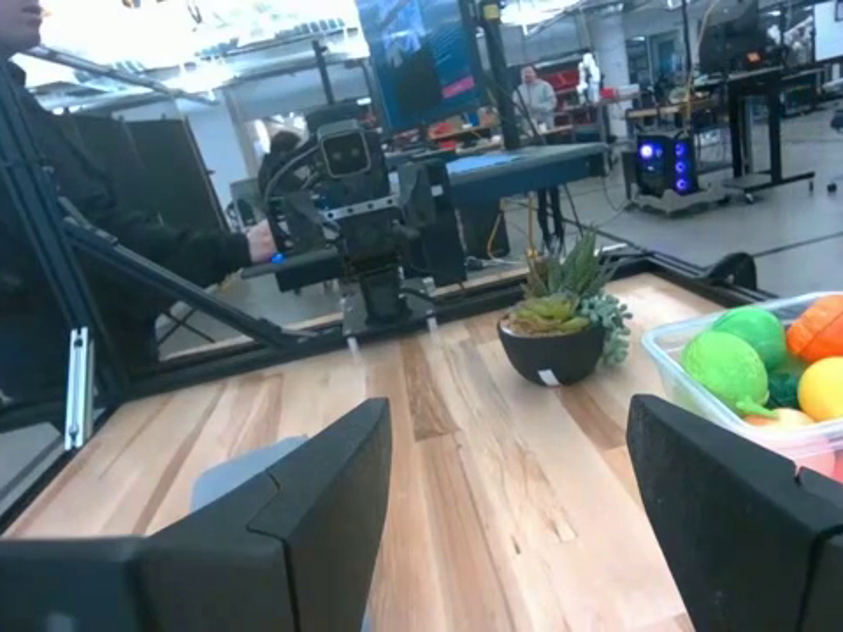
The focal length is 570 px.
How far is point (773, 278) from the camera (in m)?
3.00
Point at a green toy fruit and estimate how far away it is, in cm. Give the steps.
Position in the image: (722, 362)
Opposite edges: (693, 338), (767, 398)
Apparent span = sqrt((767 - 693)^2 + (398 - 338)^2) = 95 px
True span ≈ 6.0 cm
Distance = focal length * true span / apparent span = 570 * 6.0 / 95 = 36.0 cm
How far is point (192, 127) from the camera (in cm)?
465.9
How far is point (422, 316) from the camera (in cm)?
76.0
